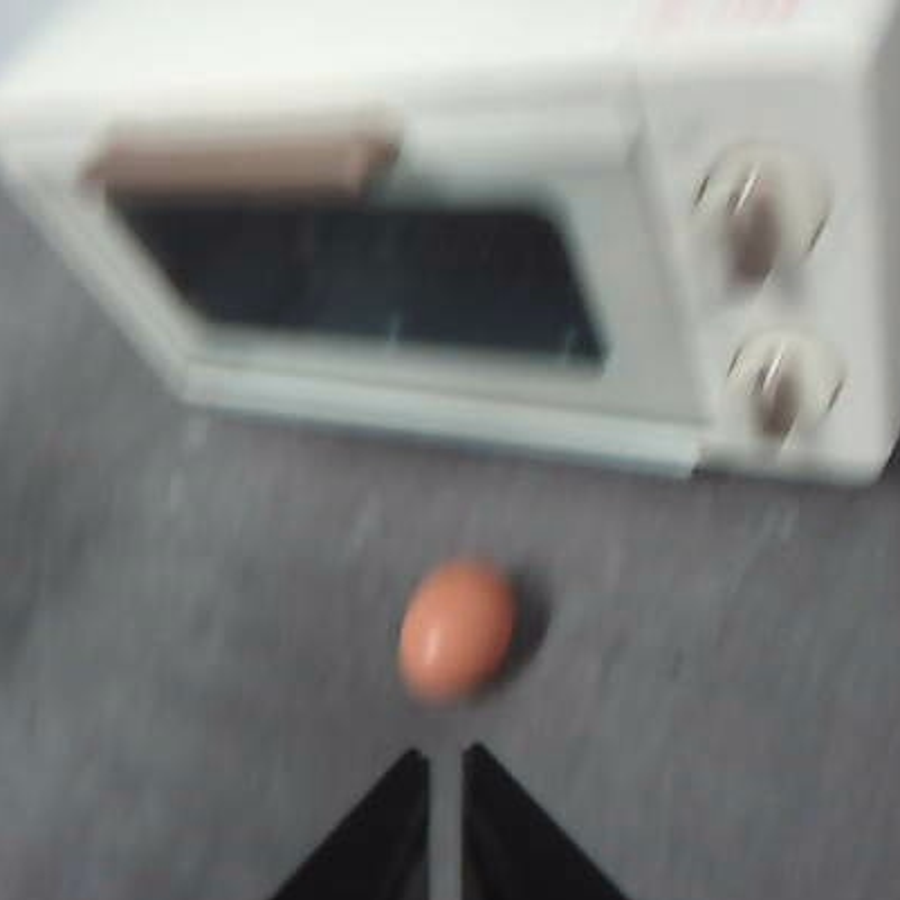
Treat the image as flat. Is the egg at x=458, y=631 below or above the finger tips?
above

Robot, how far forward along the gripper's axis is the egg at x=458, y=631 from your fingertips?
24.4 centimeters

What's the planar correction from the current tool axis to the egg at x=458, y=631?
0.7 centimeters to the right / 10.3 centimeters down

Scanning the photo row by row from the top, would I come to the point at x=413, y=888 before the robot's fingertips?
no

